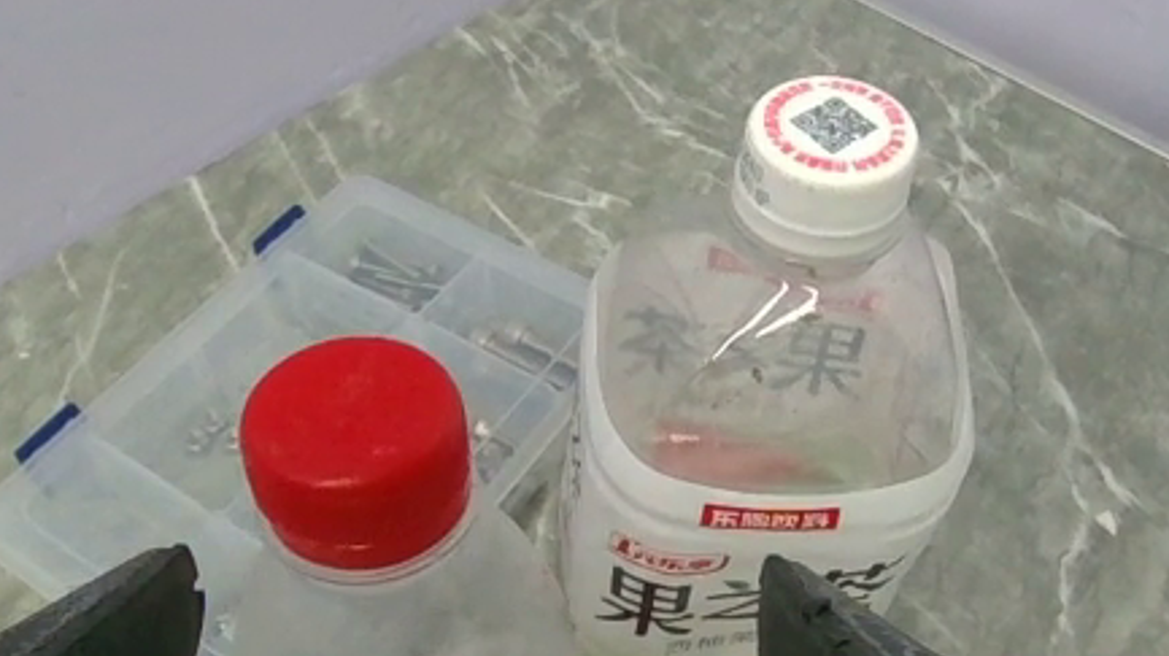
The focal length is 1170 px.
(1) Which way should the wrist shift in the image, left or right, to go from hovering above the white cap seen at <824, 168> to hovering above the red cap seen at <355, 435>?
Solution: left
(2) Taking horizontal pixel position as a number rising toward the right, does the red cap seen at <355, 435> score higher than the white cap seen at <824, 168>?
Solution: no
